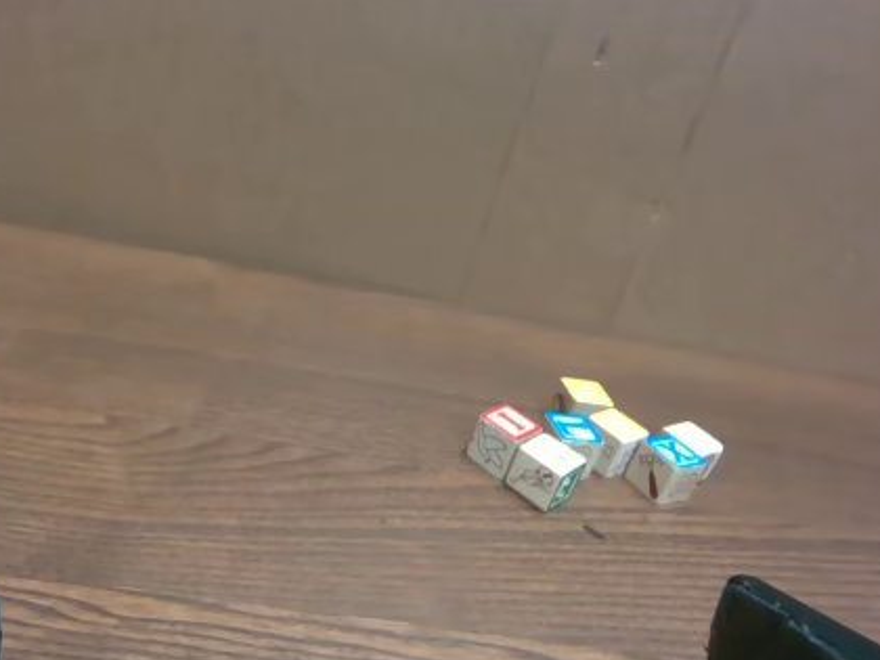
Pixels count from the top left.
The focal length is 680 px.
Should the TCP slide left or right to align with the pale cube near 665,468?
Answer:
Right.
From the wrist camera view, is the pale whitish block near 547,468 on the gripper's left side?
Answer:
No.
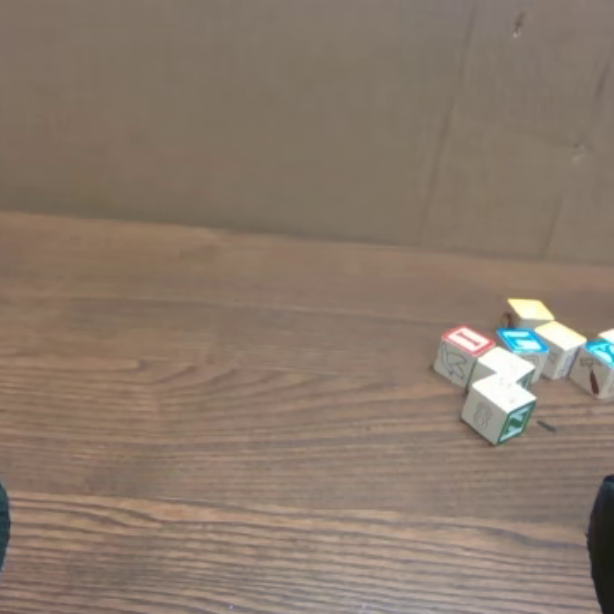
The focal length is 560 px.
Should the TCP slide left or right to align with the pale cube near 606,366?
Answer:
Right.
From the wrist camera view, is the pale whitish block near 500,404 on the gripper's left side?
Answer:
No.
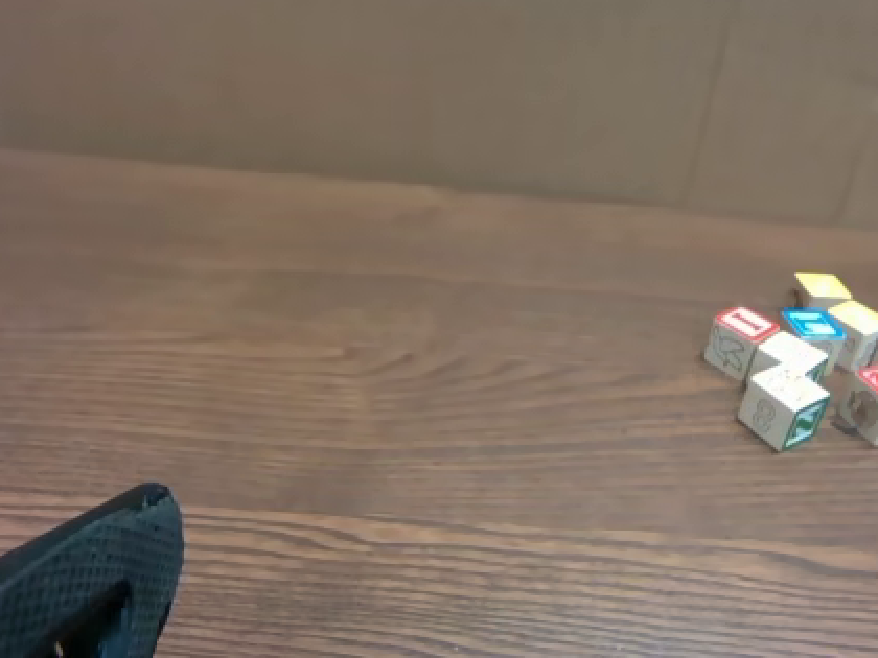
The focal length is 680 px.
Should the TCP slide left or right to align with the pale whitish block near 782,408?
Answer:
Right.
